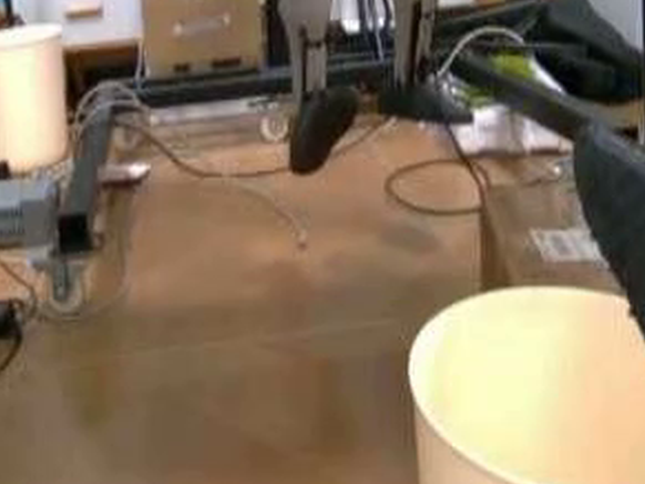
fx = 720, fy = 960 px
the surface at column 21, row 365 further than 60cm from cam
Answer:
Yes
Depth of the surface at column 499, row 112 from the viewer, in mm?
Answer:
I'd say 1732mm.
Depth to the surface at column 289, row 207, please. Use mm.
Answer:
It's roughly 1563mm from the lens.
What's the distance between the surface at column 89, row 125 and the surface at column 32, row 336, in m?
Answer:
Roughly 0.51m in a straight line.
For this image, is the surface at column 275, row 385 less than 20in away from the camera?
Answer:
No
